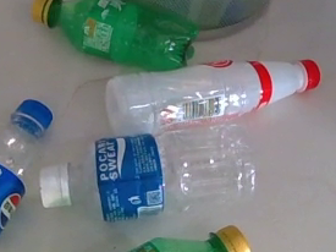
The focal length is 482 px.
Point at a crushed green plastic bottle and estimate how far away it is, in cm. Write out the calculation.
Location: (120, 26)
Opposite edges: (33, 5), (191, 52)
Size in the image = sqrt((191 - 33)^2 + (52 - 5)^2) = 165 px
Physical size ≈ 16.2 cm
Distance from the camera = focal length * physical size / size in the image = 482 * 16.2 / 165 = 47.3 cm
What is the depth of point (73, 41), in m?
0.461
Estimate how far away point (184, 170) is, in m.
0.352
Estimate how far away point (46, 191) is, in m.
0.351
